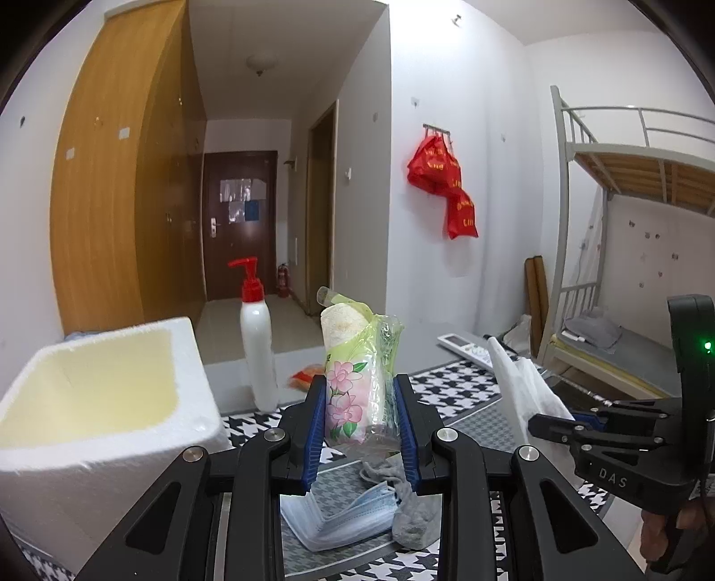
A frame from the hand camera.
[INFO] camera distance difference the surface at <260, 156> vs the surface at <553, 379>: 2.77 metres
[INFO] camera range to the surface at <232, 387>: 0.39 metres
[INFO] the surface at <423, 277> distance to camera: 1.53 metres
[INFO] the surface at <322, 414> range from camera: 0.10 metres
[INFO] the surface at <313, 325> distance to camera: 2.71 metres
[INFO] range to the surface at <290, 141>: 3.24 metres
